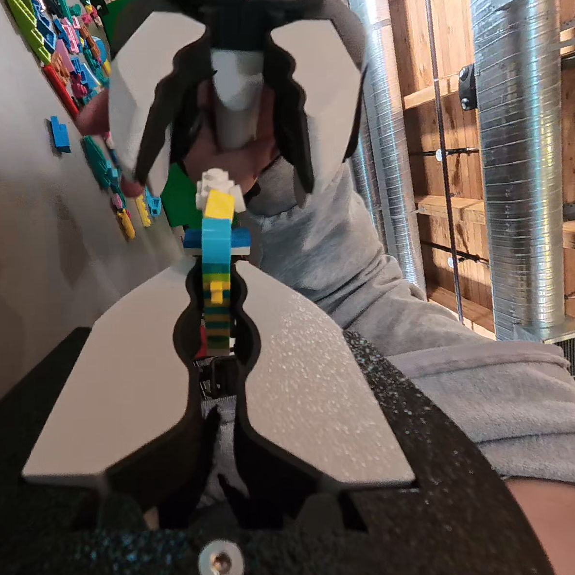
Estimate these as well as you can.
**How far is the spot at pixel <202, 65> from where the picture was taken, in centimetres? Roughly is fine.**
16 centimetres from the camera.

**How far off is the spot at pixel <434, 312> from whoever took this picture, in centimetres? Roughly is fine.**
Close to 38 centimetres.

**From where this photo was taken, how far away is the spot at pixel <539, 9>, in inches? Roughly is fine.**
Depth: 95 inches.

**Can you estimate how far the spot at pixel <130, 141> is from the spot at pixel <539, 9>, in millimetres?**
About 3030 millimetres, straight-line.

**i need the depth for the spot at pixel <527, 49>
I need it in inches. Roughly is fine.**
Roughly 97 inches from the viewpoint.

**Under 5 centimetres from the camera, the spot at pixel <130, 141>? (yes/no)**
no

